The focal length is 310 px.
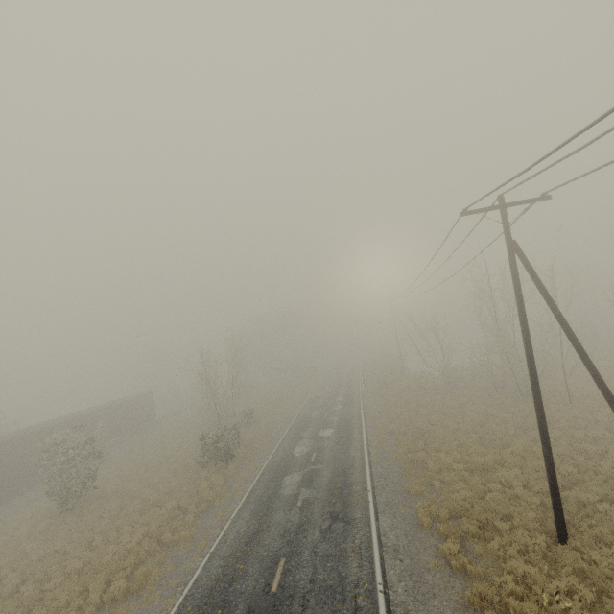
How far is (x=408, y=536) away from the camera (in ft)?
40.3

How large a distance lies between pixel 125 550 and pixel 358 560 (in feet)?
39.3

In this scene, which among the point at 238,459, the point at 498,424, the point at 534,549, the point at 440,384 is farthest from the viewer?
the point at 440,384

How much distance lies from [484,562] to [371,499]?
552 centimetres

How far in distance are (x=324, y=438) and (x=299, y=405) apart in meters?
15.3

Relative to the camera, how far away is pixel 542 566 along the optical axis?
32.1 feet

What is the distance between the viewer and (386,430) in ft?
80.2

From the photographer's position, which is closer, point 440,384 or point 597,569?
point 597,569

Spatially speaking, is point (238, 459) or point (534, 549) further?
point (238, 459)

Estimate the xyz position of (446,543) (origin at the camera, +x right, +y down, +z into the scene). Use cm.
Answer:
(480, 813, 1055)

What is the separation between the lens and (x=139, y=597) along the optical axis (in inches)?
472

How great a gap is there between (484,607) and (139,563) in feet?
46.8

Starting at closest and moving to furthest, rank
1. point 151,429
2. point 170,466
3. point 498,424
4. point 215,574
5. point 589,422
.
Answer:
point 215,574
point 589,422
point 498,424
point 170,466
point 151,429

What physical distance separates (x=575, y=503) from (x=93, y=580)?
67.3 ft

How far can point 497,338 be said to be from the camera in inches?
939

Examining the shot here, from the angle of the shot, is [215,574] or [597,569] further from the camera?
[215,574]

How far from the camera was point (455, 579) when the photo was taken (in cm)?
994

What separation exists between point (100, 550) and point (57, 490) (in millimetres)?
7900

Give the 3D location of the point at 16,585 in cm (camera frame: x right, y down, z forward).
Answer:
(-1337, 1284, 1414)
